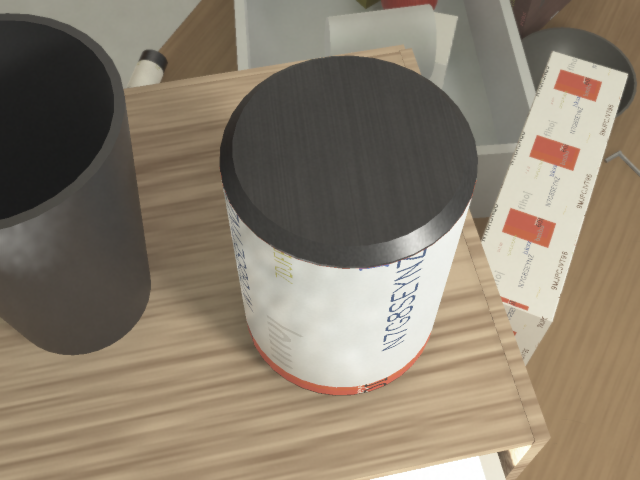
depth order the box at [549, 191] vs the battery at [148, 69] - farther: The battery.
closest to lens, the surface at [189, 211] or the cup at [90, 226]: The cup at [90, 226].
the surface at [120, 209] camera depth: 25.4 centimetres.
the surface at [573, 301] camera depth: 85.4 centimetres.
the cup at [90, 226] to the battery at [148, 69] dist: 76.3 centimetres.
